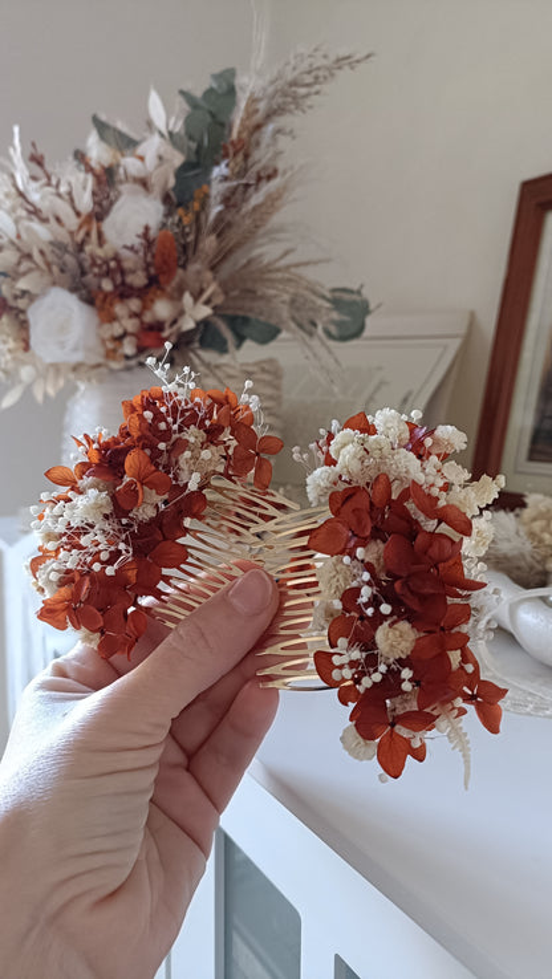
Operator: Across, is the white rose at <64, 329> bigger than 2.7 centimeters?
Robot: yes
